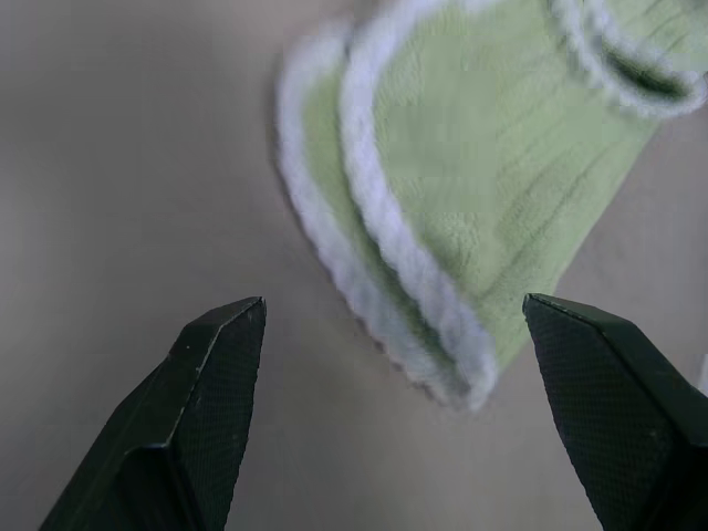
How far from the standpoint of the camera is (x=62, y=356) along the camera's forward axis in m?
0.088

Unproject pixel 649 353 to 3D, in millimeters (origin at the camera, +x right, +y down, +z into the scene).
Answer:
(47, 14, 69)

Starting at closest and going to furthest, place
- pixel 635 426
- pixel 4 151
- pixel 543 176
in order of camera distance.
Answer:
pixel 635 426 < pixel 4 151 < pixel 543 176

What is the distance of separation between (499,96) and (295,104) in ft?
0.306

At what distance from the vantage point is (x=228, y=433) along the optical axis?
0.245 feet

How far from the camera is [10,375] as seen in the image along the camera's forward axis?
8.3 cm

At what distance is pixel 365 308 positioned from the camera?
0.420ft

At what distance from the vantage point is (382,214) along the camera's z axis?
0.134m

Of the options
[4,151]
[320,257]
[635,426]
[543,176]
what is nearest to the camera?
[635,426]

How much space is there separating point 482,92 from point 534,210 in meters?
0.052

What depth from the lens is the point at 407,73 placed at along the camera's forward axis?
146 mm

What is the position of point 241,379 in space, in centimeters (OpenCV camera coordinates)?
(-2.2, 2.2, 8.3)

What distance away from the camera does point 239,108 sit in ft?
0.384

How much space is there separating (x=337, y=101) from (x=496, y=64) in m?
0.084

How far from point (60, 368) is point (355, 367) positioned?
70 millimetres

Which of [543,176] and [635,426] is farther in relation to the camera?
[543,176]

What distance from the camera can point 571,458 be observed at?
8.1 centimetres

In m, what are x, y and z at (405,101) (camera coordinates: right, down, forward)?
(0.017, -0.055, 0.144)

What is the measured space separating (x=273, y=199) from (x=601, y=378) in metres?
0.087

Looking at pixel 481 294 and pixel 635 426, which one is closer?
pixel 635 426

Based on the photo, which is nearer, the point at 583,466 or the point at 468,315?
the point at 583,466

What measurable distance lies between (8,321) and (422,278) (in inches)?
4.08

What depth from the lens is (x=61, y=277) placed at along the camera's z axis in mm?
91
